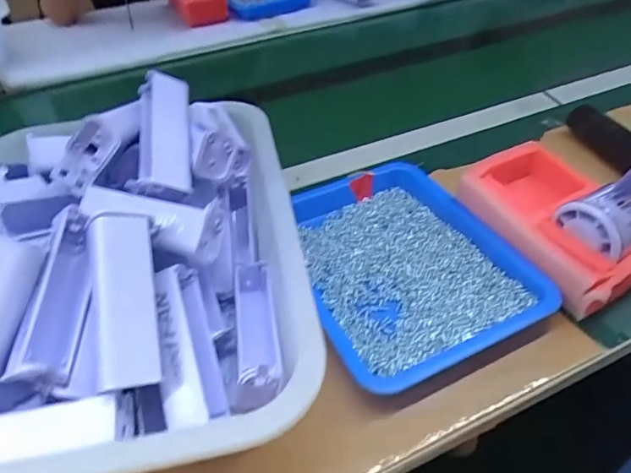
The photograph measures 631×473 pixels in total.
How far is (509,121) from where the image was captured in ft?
1.955

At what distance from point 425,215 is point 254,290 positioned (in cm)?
18.9

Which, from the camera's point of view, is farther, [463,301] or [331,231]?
[331,231]

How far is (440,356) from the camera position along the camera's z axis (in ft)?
1.092

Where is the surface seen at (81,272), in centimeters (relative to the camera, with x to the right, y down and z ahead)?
(-14.9, 2.3, 30.5)

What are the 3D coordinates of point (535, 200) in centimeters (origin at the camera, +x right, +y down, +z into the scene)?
(19.1, -3.1, 41.5)

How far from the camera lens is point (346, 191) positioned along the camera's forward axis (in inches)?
18.67

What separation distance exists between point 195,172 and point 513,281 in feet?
0.859

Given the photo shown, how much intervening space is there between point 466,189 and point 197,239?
9.61 inches

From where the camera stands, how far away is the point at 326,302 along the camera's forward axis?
1.278ft

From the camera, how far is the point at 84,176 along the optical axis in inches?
13.08

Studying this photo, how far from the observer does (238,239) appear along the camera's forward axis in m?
0.435

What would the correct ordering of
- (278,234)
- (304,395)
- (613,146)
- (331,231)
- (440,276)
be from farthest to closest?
(613,146) > (331,231) > (440,276) > (278,234) > (304,395)

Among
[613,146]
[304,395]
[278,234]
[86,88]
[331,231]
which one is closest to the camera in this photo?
[304,395]

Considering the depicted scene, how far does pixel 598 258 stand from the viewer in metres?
0.355

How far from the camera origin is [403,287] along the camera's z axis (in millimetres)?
393

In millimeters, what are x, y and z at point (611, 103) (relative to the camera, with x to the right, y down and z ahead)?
(379, -171, 614)

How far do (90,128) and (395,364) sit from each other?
26.1 cm

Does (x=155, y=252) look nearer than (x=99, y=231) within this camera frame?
No

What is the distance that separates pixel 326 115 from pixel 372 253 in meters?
0.427

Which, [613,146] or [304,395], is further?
[613,146]

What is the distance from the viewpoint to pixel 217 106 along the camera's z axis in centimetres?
44.8

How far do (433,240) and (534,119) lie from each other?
0.283 m
